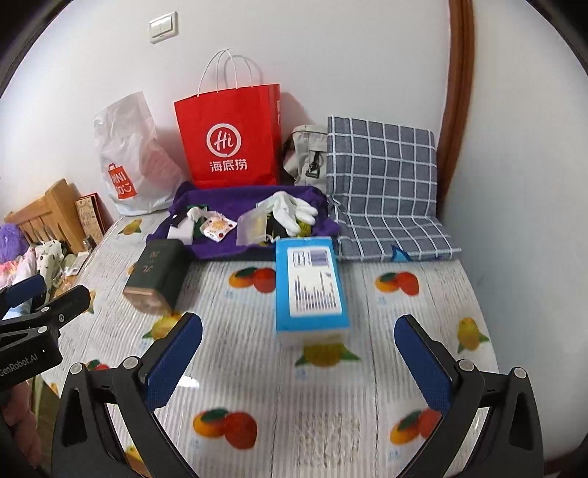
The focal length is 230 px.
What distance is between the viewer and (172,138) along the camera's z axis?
539 mm

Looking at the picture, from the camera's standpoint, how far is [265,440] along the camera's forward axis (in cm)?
19.6

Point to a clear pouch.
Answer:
(252, 226)

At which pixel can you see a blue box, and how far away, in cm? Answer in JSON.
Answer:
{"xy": [311, 285], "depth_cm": 29.4}

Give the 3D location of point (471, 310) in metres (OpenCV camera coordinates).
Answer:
(0.312, 0.109, 0.311)

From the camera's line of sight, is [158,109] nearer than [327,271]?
No

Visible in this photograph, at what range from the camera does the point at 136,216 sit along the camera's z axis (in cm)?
51.5

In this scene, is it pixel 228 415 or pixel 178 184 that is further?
pixel 178 184

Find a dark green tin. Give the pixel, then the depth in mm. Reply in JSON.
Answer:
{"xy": [156, 274], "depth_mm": 298}

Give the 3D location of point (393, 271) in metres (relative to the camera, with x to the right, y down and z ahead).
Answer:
(0.169, 0.039, 0.379)

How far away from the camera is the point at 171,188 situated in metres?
0.50

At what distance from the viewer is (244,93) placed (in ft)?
1.25

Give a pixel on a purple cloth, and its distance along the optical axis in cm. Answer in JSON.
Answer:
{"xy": [228, 199], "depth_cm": 52.8}

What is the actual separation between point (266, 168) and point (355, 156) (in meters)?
0.21

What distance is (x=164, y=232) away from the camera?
41.4 centimetres

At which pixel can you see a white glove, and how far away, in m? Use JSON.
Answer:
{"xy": [294, 210], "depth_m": 0.415}

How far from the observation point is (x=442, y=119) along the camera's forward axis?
1.620 feet

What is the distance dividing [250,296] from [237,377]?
133mm

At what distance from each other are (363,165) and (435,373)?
435mm

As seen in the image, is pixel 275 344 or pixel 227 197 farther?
pixel 227 197

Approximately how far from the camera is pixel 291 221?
384mm

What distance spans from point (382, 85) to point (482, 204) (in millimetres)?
409

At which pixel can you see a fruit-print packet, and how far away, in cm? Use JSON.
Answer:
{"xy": [217, 228], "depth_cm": 45.1}
